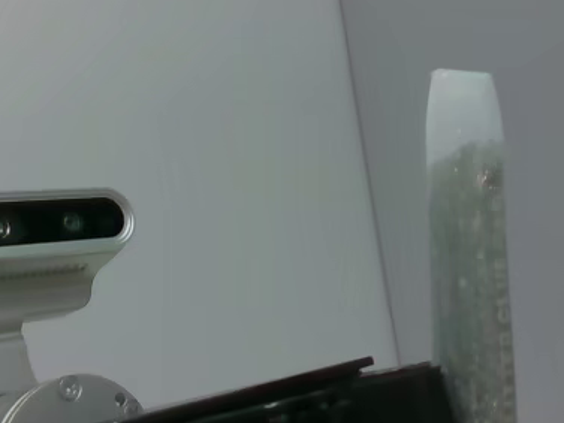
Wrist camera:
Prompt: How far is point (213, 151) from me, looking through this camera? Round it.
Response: 31 in

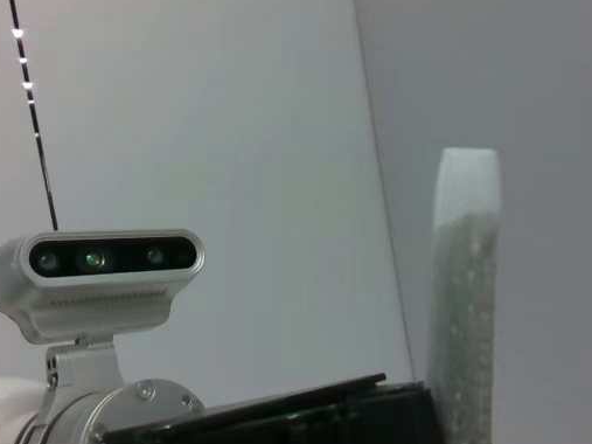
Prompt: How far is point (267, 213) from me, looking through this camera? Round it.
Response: 31 in

